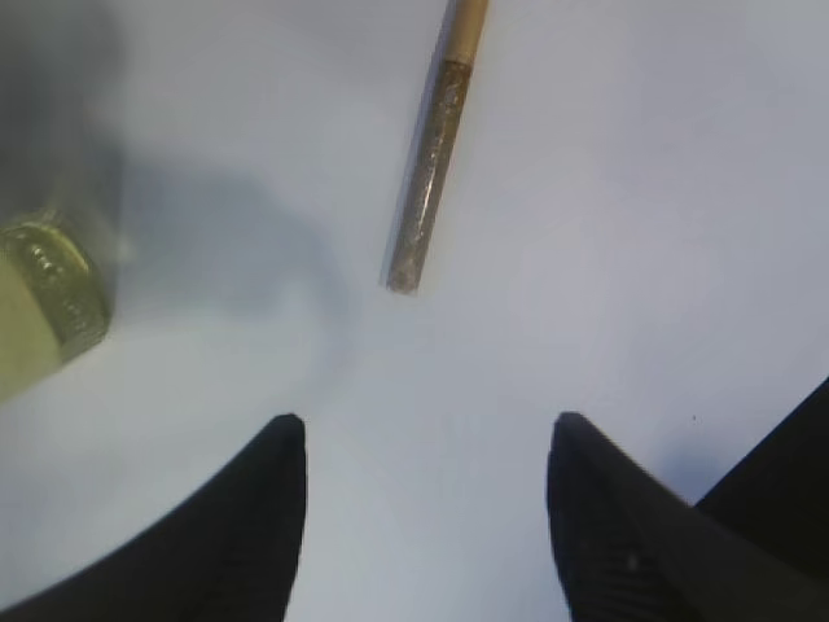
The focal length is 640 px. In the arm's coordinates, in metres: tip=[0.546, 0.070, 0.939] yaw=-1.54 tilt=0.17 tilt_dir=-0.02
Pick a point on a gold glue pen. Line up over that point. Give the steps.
Gold glue pen: at (454, 78)
Where the gripper would land: (418, 288)
Error right in the image ≈ 0.014 m
Error up in the image ≈ 0.089 m
Image right, in the arm's axes = (cos(yaw), sin(yaw)) = (cos(-1.54), sin(-1.54)) = (0.031, -1.000)
Image up, in the arm's axes = (-sin(yaw), cos(yaw)) = (1.000, 0.031)
Move = error right × image right + error up × image up = 0.014 × (0.031, -1.000) + 0.089 × (1.000, 0.031) = (0.089, -0.011) m
Target = tip + move = (0.546, 0.070) + (0.089, -0.011) = (0.635, 0.059) m
Length of the move = √(0.089² + (-0.011)²) = 0.090 m
Lined up already (within 0.02 m)? 0.090 ≥ 0.02, so no
